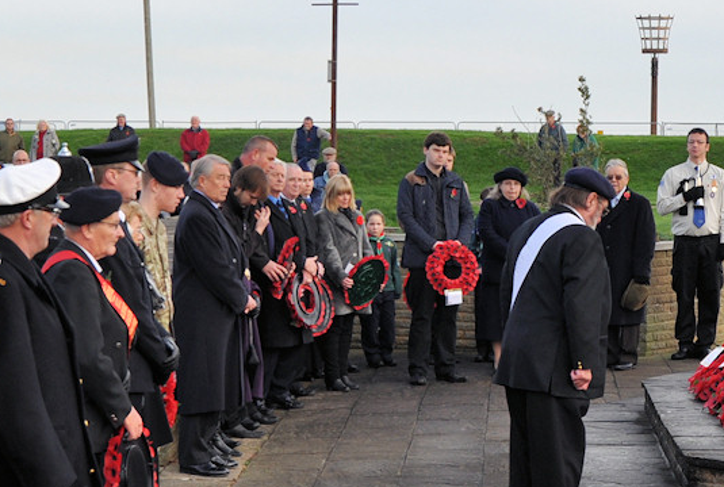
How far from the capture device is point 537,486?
6949mm

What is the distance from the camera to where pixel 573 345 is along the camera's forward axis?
6773mm

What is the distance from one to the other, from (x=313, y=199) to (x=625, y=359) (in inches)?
178

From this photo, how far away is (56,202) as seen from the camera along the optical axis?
5.68 m

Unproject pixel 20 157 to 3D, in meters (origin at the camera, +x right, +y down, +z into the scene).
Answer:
(-5.55, -1.40, 24.29)

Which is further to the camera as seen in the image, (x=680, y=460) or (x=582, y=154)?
(x=582, y=154)

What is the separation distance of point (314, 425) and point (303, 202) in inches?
93.2

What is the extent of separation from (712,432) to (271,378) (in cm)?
459

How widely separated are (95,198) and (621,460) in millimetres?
3741

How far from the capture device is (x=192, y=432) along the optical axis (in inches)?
368

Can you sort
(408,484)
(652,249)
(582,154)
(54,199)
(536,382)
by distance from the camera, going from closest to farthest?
(54,199), (536,382), (408,484), (652,249), (582,154)

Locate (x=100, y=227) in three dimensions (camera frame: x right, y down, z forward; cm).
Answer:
(-108, -7, 617)

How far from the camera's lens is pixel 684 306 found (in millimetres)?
13522

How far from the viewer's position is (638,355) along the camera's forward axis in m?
13.8

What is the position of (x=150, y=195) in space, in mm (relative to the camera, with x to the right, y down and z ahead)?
(-1146, -262, 8105)

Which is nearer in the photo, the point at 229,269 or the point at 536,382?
the point at 536,382

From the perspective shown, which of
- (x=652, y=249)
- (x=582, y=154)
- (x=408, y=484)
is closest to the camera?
(x=408, y=484)

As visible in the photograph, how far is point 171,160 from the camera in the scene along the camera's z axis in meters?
8.02

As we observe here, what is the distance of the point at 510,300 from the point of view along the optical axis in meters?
7.51

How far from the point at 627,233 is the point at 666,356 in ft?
6.18

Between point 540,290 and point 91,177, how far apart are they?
231cm

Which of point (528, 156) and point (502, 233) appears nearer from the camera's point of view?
point (502, 233)

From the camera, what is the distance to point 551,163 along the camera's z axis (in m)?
17.5
